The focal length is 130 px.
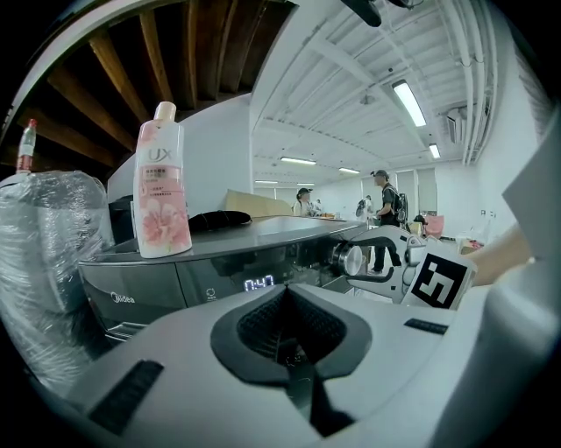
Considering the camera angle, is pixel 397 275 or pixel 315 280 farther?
pixel 315 280

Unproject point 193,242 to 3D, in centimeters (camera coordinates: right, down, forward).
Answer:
(-15.5, 3.7, 20.5)

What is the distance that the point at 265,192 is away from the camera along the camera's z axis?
18.347 ft

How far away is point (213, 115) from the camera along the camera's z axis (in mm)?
1217

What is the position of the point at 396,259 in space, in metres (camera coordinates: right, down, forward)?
(0.183, 0.060, 0.169)

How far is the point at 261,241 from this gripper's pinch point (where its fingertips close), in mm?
94

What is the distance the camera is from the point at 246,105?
1404 millimetres

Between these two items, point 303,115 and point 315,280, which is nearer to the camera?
point 315,280

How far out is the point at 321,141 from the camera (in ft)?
9.918

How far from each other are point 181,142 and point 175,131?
18mm

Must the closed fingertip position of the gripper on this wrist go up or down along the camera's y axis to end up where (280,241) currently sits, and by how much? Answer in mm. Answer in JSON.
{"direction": "up", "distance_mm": 25}

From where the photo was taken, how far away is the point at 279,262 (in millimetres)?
186

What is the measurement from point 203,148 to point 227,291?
164.6cm

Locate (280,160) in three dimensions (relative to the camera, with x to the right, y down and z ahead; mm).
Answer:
(-33, -1841, 3737)

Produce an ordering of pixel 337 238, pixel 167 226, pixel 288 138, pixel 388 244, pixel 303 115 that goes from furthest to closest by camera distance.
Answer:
pixel 288 138 > pixel 303 115 > pixel 337 238 > pixel 388 244 > pixel 167 226

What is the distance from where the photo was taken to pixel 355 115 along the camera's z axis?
6.366 ft

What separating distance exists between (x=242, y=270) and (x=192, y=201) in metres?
1.475

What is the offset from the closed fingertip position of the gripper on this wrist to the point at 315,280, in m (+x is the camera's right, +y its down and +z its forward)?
(0.050, 0.050, 0.109)

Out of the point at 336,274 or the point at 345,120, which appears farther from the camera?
the point at 345,120

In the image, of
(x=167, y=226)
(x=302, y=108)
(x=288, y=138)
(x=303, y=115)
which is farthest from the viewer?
(x=288, y=138)

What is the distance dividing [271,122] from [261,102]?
0.805 meters

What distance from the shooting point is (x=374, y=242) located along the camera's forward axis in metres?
0.206

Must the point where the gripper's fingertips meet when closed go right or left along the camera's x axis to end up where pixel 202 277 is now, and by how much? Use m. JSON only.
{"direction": "left", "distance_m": 0.107}

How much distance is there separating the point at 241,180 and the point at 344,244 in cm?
153.8

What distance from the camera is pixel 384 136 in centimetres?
247.6

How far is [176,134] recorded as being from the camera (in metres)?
0.133

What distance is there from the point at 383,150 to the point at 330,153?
5.566 feet
